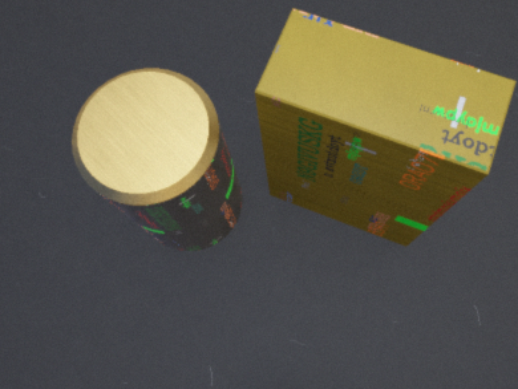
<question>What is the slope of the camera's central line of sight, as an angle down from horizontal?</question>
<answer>74 degrees</answer>
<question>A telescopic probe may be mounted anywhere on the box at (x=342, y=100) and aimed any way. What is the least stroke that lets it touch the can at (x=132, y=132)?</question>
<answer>0.018 meters</answer>
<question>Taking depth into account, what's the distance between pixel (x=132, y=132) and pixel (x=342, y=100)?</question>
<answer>0.094 meters</answer>
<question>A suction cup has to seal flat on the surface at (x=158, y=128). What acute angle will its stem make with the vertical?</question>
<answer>0 degrees</answer>
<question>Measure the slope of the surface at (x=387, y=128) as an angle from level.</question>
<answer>1 degree</answer>
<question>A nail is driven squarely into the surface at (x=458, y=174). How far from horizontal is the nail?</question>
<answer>0 degrees</answer>
